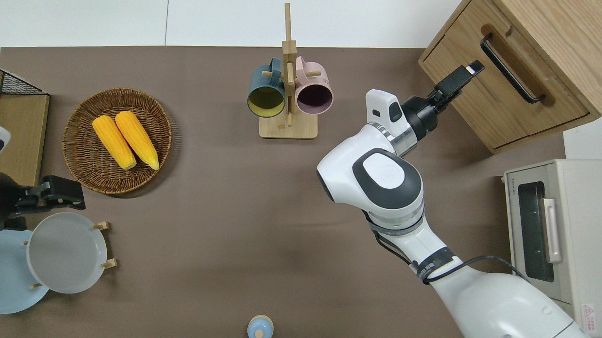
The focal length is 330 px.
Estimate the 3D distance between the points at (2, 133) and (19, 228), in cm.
21.6
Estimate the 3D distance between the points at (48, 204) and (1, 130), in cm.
13.6
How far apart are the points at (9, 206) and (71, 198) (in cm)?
7.2
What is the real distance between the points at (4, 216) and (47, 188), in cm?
5.3
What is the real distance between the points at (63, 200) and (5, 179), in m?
0.09
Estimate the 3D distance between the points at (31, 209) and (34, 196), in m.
0.02
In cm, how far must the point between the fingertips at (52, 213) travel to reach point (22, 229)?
4.4
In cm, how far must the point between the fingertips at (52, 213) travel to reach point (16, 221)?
4.6
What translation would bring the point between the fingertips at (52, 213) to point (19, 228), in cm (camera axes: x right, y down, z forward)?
-3.5, 2.0, -2.1
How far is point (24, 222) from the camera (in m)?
0.51
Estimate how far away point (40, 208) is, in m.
0.45
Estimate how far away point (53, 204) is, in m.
0.46
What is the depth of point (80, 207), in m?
0.51
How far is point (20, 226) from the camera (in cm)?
50.1
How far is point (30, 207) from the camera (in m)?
0.44
